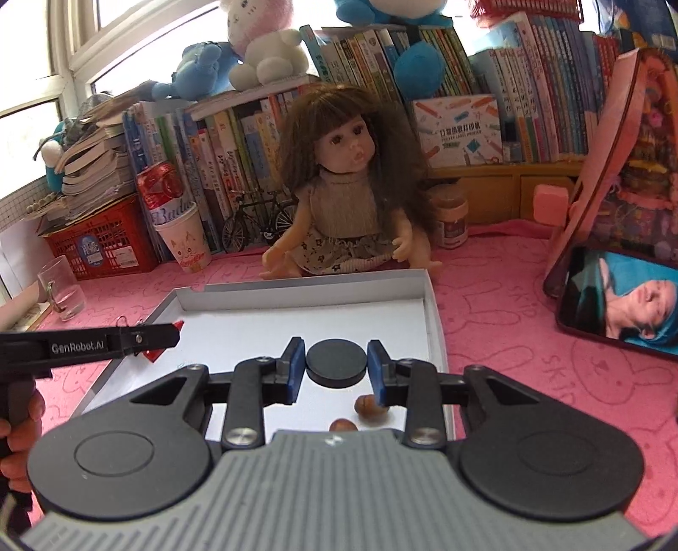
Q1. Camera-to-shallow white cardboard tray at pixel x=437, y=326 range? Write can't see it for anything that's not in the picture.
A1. 22.8cm

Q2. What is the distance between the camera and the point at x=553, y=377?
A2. 19.1cm

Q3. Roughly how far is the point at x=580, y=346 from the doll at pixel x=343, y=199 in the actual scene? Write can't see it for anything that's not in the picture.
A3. 29.4cm

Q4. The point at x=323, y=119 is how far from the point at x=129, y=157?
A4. 38.8cm

